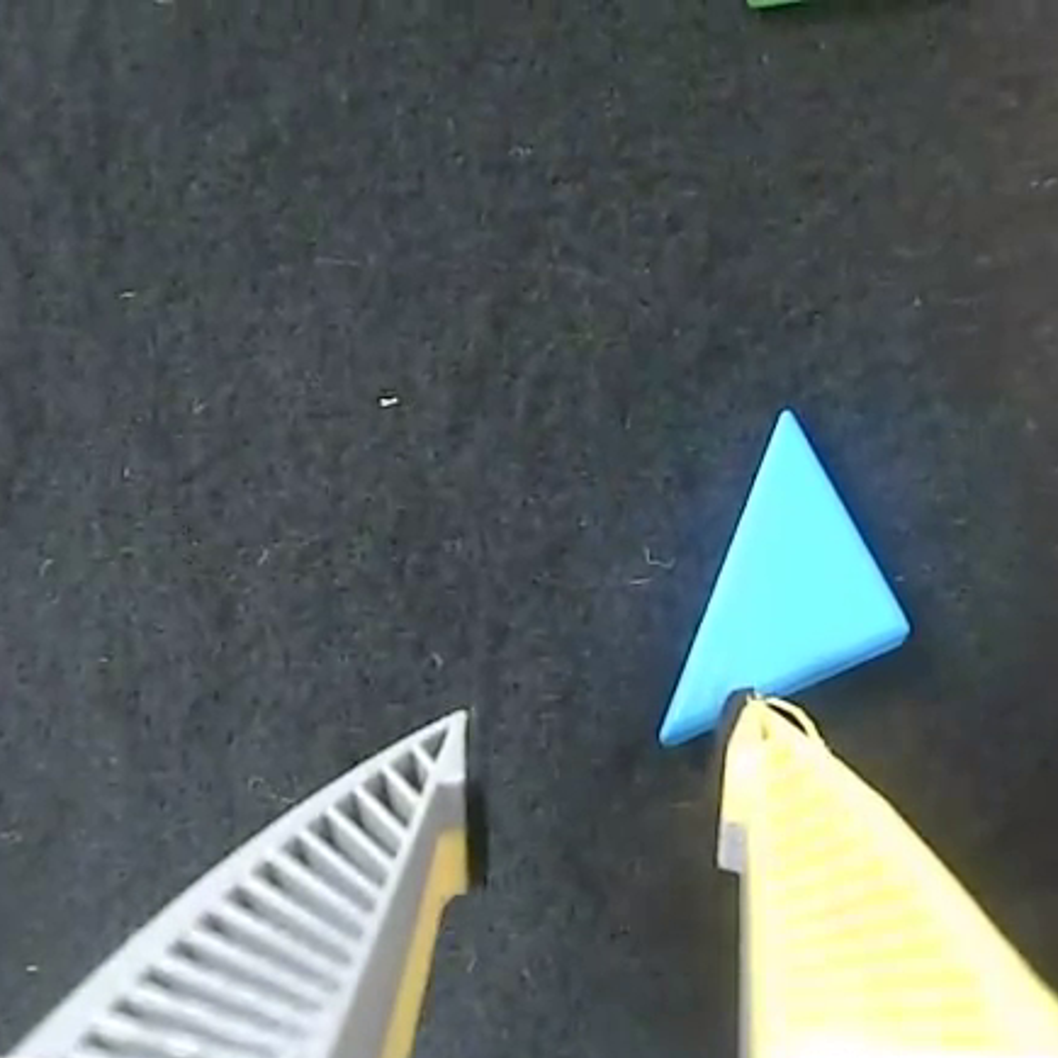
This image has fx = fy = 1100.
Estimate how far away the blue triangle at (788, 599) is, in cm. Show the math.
Real size ≈ 2.4 cm
Edges: (719, 574), (901, 642)
Size in pixels = √((901 − 719)² + (642 − 574)²) = 194 px
Distance = focal length × real size / size in pixels = 1100 × 2.4 / 194 = 13.6 cm
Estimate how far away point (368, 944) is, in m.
0.095
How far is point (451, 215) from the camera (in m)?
0.174
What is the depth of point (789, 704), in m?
0.142
